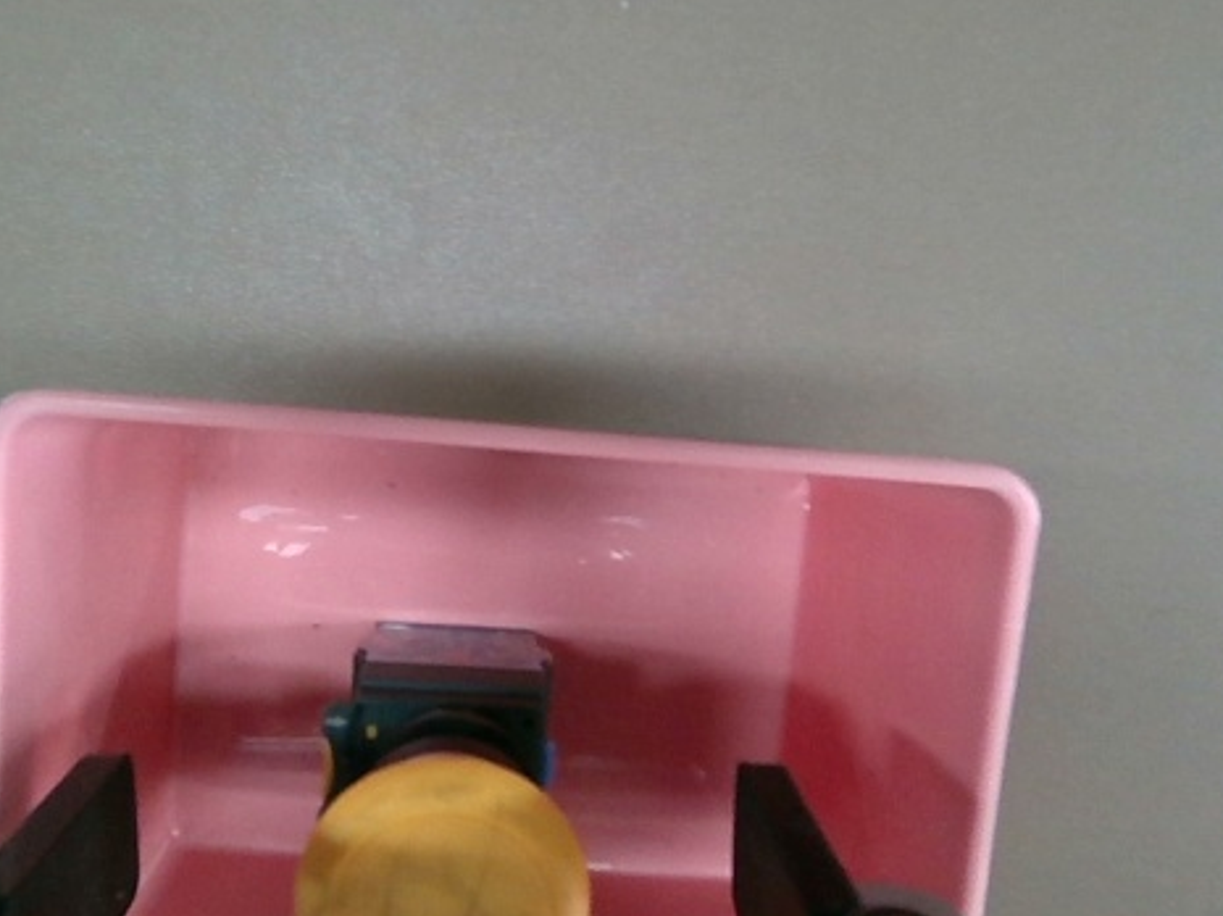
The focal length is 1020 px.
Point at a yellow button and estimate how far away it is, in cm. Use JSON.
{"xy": [443, 901], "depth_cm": 13.0}
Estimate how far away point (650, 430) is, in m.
0.209
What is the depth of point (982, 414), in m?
0.212
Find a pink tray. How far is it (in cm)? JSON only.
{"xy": [193, 564], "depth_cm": 20.5}
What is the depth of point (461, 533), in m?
0.208
